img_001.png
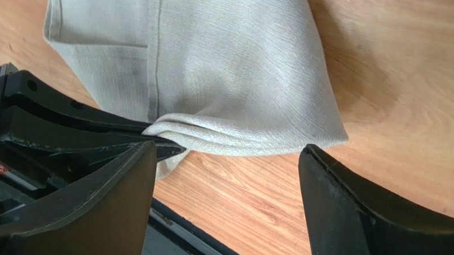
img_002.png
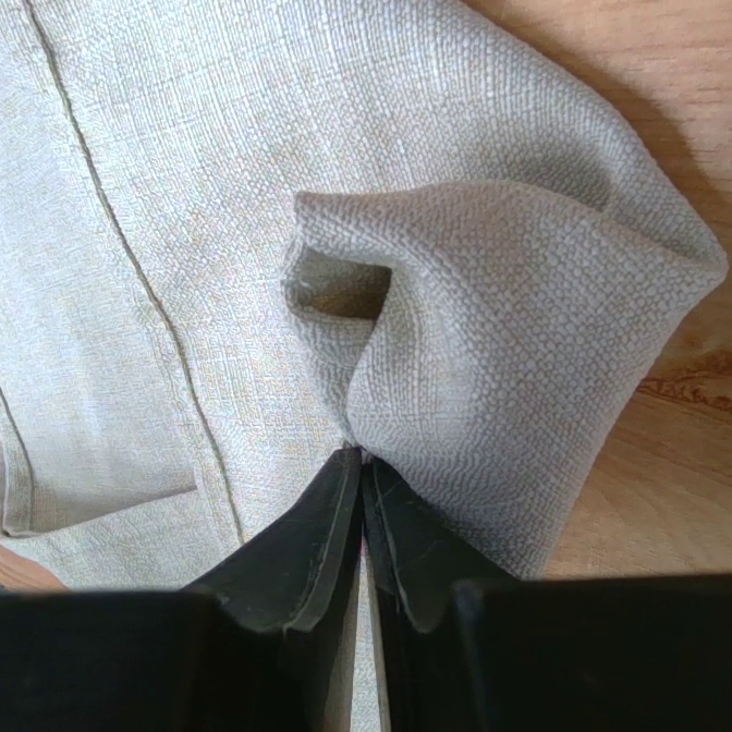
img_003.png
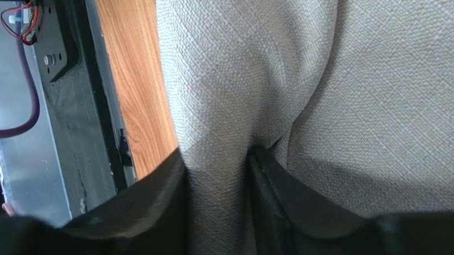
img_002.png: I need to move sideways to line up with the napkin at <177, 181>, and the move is 4.4 centimetres to the left.
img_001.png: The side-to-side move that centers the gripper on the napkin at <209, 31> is 1.1 centimetres to the left.
